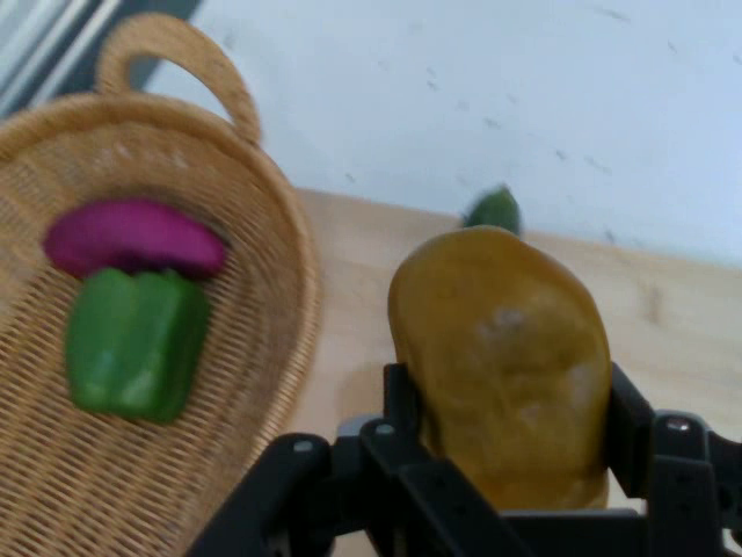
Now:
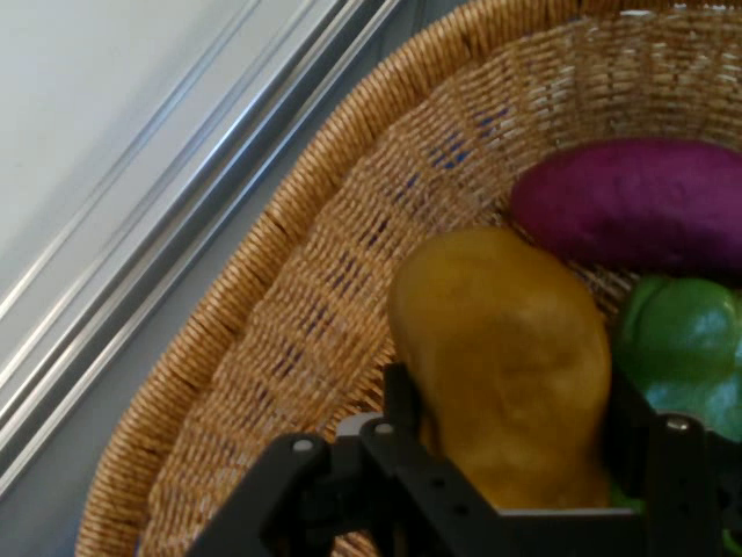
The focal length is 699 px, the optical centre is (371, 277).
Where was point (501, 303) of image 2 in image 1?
moved
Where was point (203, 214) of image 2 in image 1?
out of view
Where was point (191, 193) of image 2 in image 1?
out of view
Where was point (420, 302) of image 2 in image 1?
moved
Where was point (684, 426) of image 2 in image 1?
on the gripper
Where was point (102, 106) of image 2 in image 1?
out of view
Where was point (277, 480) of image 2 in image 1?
on the gripper
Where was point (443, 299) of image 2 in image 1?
moved
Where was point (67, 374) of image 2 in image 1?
out of view
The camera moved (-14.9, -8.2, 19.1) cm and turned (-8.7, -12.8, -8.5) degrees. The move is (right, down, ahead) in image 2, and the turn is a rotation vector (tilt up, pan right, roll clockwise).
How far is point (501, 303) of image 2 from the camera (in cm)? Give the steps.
Same point in image 1: it moved, so can't triangulate
Estimated depth: about 15.9 cm
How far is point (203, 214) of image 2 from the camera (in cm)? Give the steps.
Same point in image 1: out of view, so can't triangulate
Estimated depth: about 35.3 cm
